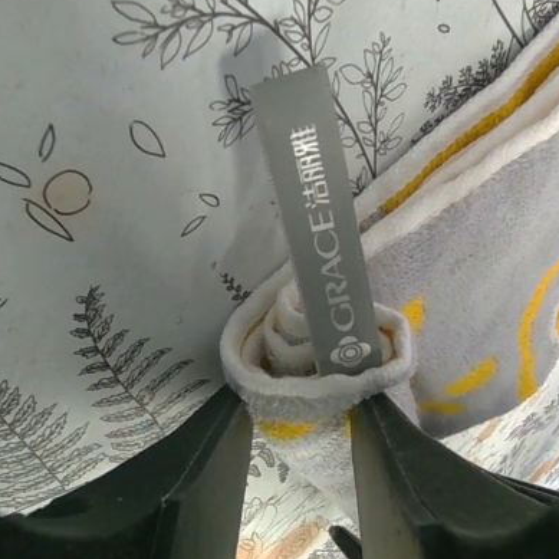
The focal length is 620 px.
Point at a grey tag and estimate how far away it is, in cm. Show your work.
Location: (290, 99)
Edges: (285, 231), (354, 216)
Apparent size = sqrt((354 - 285)^2 + (231 - 216)^2) = 71 px
True size: about 1.2 cm
Depth = focal length * true size / apparent size = 620 * 1.2 / 71 = 10.5 cm
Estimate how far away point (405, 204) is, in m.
0.136
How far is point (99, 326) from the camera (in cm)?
10.9
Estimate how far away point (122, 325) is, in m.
0.112
